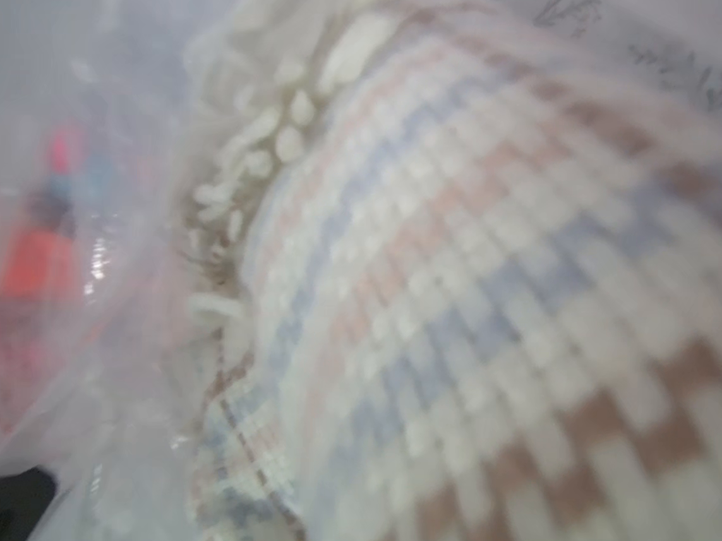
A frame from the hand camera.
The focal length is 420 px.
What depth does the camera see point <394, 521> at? 2.5 inches
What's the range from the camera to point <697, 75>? 4.9 inches
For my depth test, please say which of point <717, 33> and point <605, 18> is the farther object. point <605, 18>
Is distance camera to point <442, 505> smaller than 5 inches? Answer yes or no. yes
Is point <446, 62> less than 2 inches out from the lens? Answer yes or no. no
